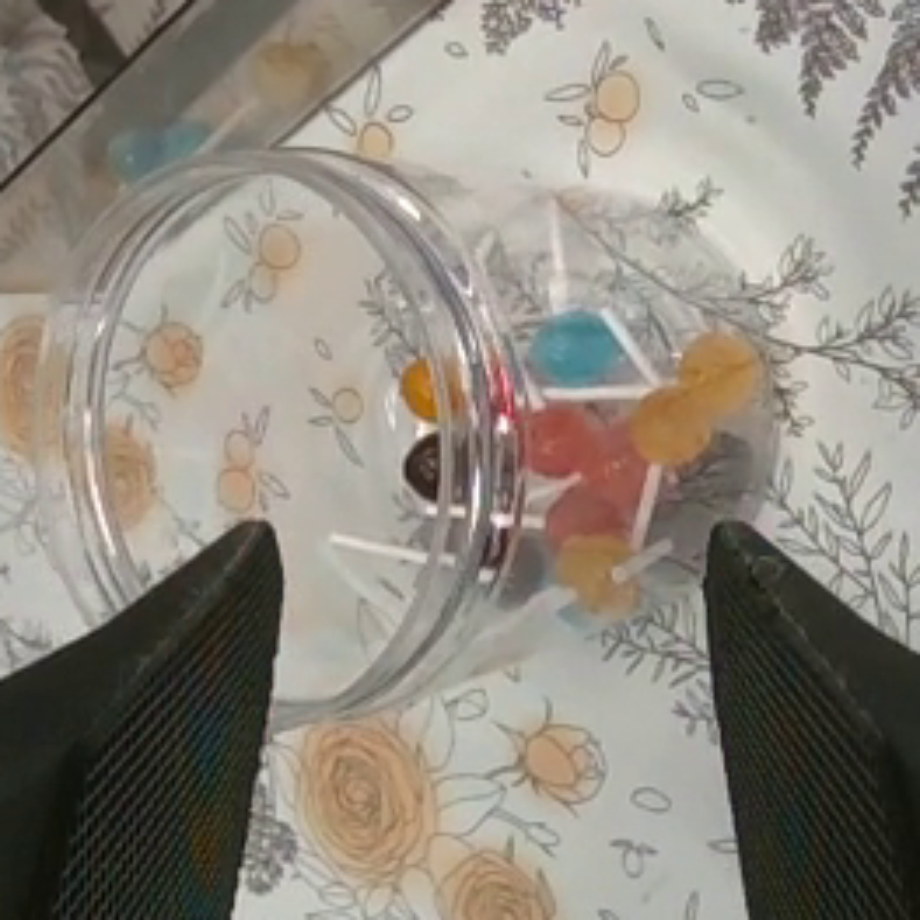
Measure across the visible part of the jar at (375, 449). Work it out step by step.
Actual size ≈ 12.6 cm
Edges: (40, 399), (753, 507)
Apparent size = √((753 - 40)² + (507 - 399)²) = 721 px
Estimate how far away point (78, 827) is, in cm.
8.0
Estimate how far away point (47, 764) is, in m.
0.082
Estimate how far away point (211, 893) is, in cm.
11.4
